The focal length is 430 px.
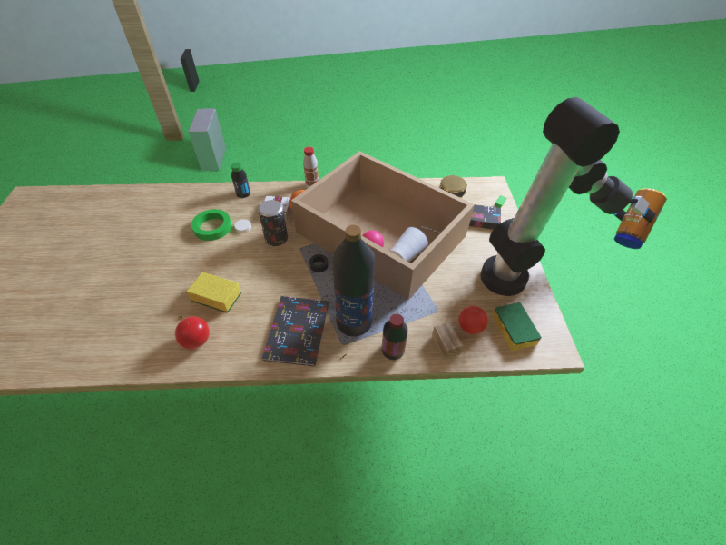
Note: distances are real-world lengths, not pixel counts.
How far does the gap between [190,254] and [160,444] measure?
819 millimetres

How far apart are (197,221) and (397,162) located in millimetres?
1716

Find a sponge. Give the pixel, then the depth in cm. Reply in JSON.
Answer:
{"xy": [214, 292], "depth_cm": 105.7}

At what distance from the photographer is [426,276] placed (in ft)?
3.672

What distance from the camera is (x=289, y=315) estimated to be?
3.441 ft

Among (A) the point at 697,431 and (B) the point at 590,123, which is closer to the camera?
(B) the point at 590,123

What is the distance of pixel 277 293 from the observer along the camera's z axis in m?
1.106

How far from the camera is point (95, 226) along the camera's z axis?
4.138ft

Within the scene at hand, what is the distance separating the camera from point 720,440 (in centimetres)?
159.2

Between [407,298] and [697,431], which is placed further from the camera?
[697,431]

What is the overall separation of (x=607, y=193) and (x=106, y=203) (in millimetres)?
1443

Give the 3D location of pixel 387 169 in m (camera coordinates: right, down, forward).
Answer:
(0.072, -0.307, 1.269)

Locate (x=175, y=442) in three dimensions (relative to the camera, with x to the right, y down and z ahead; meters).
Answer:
(-0.691, 0.627, 1.569)

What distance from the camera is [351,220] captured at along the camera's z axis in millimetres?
1285

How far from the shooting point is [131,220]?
1.281 meters

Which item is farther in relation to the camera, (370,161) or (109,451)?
(109,451)

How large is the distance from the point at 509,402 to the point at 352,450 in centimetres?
64.3

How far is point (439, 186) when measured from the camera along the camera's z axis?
137.5cm
